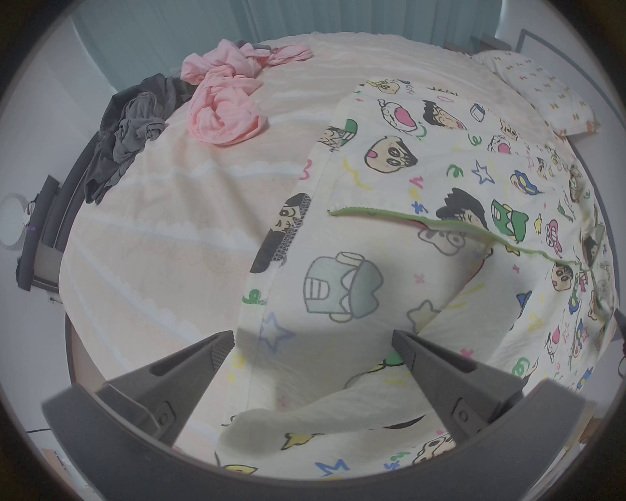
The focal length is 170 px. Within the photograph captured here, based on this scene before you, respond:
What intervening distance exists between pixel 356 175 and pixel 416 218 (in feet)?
0.171

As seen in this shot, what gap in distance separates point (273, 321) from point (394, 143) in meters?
0.166

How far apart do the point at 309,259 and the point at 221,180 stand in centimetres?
11.7

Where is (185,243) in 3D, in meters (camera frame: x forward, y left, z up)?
(0.128, 0.112, 0.007)

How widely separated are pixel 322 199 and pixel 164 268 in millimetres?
154

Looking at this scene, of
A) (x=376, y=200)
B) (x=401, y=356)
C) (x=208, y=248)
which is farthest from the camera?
(x=208, y=248)

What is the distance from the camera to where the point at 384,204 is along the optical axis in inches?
3.85

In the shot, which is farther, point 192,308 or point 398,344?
point 192,308

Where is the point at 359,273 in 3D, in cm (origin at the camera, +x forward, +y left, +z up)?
(9.9, -2.8, -1.4)

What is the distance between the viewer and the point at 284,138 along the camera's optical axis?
0.490ft

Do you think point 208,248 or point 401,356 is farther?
point 208,248

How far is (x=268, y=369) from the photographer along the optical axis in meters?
0.085

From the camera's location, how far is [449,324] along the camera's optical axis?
77 millimetres

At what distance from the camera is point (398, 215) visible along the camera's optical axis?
0.315 feet

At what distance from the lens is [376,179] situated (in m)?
0.110

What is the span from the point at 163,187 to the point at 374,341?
0.268 metres

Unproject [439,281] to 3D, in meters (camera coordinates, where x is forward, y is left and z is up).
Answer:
(0.092, -0.083, -0.020)

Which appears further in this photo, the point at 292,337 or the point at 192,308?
the point at 192,308

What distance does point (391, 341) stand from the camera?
3.29 inches

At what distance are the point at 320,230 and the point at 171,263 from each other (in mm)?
135

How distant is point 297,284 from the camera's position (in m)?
0.097

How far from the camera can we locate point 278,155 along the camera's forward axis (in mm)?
143

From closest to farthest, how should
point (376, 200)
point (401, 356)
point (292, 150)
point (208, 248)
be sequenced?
point (401, 356) → point (376, 200) → point (208, 248) → point (292, 150)
